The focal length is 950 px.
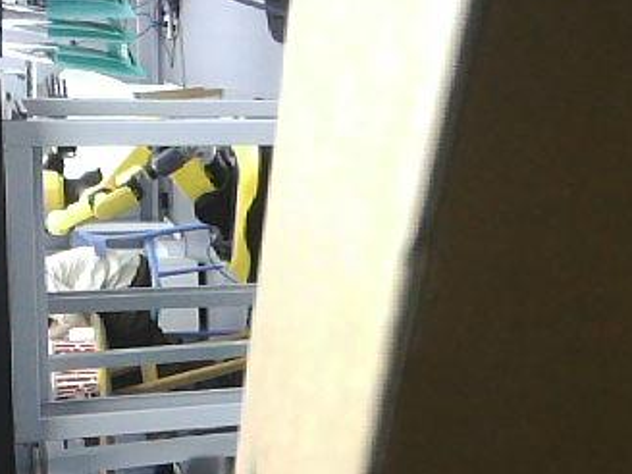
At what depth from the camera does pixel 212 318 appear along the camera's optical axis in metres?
3.73

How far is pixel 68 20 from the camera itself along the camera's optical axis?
3247mm

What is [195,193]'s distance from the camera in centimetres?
334.8

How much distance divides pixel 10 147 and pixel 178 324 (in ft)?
7.06

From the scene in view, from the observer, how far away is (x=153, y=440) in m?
1.99

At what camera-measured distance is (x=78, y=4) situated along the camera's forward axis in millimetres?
3251

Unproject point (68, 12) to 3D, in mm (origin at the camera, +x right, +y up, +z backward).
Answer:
(-846, 767, -3243)

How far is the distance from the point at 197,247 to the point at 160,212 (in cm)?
20.7

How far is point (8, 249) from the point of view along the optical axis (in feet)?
5.31

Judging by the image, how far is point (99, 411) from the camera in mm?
1861

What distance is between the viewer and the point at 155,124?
1609 millimetres

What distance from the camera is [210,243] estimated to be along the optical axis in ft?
11.45

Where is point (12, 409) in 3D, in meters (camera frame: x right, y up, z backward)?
(-0.554, -0.315, -1.698)

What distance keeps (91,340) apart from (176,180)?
2.123 feet

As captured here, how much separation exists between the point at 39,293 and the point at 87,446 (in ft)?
1.43

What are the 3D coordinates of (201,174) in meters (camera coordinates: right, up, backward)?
(-0.404, 0.221, -3.344)
